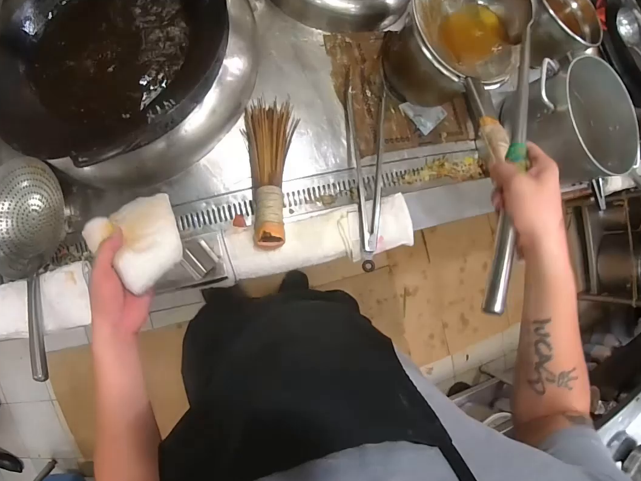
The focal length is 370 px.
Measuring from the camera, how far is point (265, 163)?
0.641m

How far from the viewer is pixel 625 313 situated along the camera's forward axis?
1.503 meters

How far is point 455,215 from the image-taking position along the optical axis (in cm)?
76.3

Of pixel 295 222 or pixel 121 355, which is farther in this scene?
pixel 295 222

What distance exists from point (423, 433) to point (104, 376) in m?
0.340

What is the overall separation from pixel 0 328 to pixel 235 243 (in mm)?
513

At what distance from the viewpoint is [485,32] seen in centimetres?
57.6

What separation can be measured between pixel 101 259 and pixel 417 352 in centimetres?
136.3

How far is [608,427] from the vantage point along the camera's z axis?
2.366 ft

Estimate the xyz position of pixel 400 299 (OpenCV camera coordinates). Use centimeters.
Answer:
(32.0, 23.3, 145.5)

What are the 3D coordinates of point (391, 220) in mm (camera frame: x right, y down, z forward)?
(132, -38, 682)

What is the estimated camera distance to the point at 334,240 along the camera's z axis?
2.198ft

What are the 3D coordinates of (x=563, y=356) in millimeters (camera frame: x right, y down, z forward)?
(258, 122, 320)

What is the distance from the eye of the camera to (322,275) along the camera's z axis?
1.394 meters

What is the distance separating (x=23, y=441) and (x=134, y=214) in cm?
149.3

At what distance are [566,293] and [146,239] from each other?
0.472 meters

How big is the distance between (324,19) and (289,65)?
5.49 inches

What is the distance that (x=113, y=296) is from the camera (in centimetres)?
38.1

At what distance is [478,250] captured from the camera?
159.7 cm
